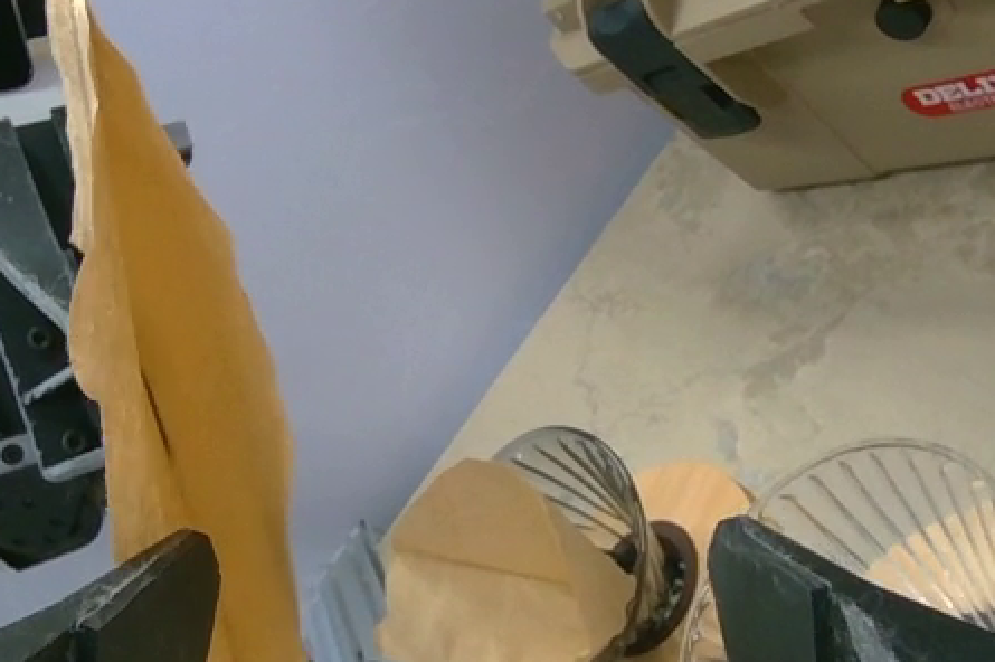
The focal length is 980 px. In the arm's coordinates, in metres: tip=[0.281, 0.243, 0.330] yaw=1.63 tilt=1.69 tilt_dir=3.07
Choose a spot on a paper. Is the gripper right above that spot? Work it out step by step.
Paper: pixel (506, 596)
Spot straight below the gripper: (451, 514)
Error right in the picture ≈ -0.114 m (measured in the arm's xy plane; from this camera angle, the point appears right of the landing spot)
Error up in the picture ≈ 0.123 m (measured in the arm's xy plane; from this camera angle, the point appears below the landing spot)
Picture right, in the arm's axes = (cos(yaw), sin(yaw)) = (cos(1.63), sin(1.63)) = (-0.059, 0.998)
Picture up, in the arm's axes = (-sin(yaw), cos(yaw)) = (-0.998, -0.059)
Move = error right × picture right + error up × picture up = -0.114 × (-0.059, 0.998) + 0.123 × (-0.998, -0.059) = (-0.116, -0.121) m
New position = tip + move = (0.281, 0.243) + (-0.116, -0.121) = (0.165, 0.122) m
Distance to move = √((-0.116)² + (-0.121)²) = 0.168 m
Lined up (within 0.02 m)? 0.168 ≥ 0.02, so no
